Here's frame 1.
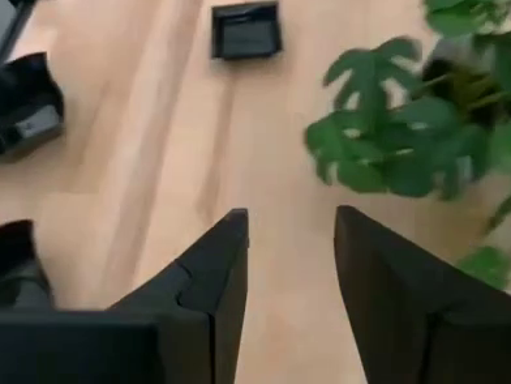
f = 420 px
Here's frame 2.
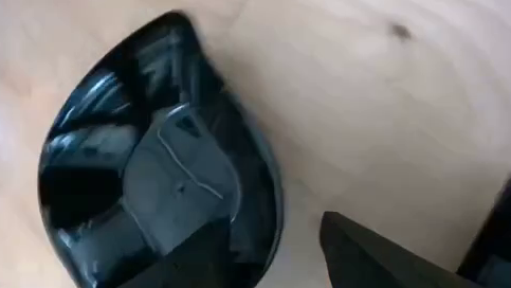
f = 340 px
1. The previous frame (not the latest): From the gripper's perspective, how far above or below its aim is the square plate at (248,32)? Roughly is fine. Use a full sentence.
The up/down offset of the square plate at (248,32) from the tool axis, in the gripper's frame, is 2 centimetres up.
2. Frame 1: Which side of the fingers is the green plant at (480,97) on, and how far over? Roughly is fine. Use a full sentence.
The lateral shift required before the jaws line up with the green plant at (480,97) is 12 centimetres right.
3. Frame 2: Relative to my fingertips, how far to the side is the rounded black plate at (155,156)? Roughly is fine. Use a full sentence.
The side offset from the fingertips to the rounded black plate at (155,156) works out to 4 centimetres left.
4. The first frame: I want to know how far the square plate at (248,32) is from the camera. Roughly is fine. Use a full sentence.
The range from the camera to the square plate at (248,32) is 38 centimetres.
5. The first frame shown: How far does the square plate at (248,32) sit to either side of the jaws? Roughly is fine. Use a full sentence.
Seen from the wrist camera, the square plate at (248,32) is offset from the fingertips by 1 centimetre left.
